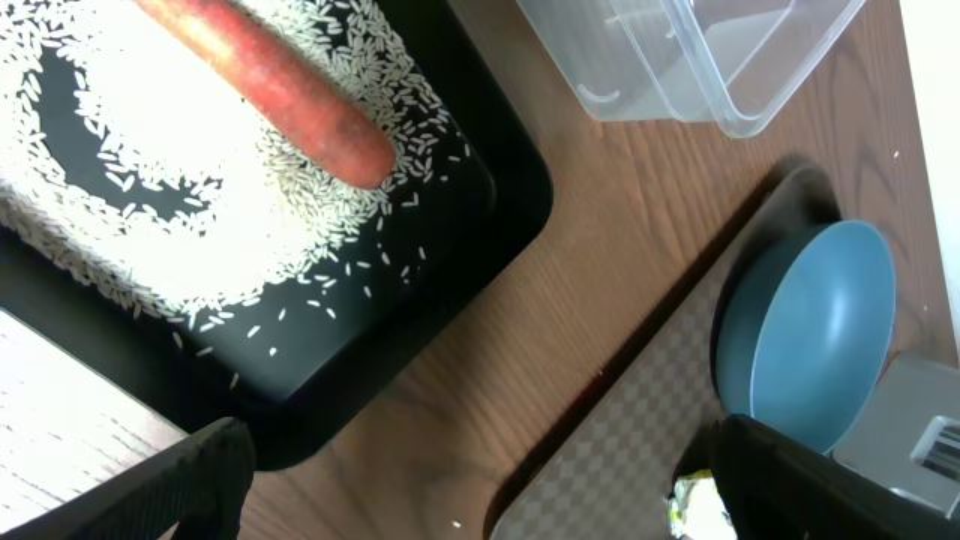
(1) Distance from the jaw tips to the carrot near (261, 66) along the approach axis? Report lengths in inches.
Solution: The approach depth from the fingertips to the carrot near (261, 66) is about 4.9 inches.
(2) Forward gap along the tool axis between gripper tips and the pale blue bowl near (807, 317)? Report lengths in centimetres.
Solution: Ignoring sideways offset, the pale blue bowl near (807, 317) is ahead of the fingertips along the approach axis by 29.9 centimetres.
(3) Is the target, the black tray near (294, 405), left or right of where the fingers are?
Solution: Measured against the claw, the black tray near (294, 405) lies left.
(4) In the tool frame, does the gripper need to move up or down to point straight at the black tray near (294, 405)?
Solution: In gripper coordinates, pointing straight at the black tray near (294, 405) requires the gripper to move down.
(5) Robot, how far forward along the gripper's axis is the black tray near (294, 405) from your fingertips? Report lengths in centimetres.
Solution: The axial distance from the jaws to the black tray near (294, 405) is 10.7 centimetres.
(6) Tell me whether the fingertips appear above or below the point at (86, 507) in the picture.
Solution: The fingertips appear above the point at (86, 507) in the picture.
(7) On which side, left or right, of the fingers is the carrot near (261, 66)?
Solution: For alignment with the carrot near (261, 66), the direction of travel is left.
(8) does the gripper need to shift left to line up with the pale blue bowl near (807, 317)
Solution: no
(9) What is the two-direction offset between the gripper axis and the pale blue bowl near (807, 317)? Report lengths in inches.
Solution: In the gripper frame, pointing the fingers straight at the pale blue bowl near (807, 317) calls for a shift of 11.4 inches right and 6.1 inches down.
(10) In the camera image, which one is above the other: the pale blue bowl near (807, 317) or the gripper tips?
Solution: The pale blue bowl near (807, 317) appears above the gripper tips in the camera image.
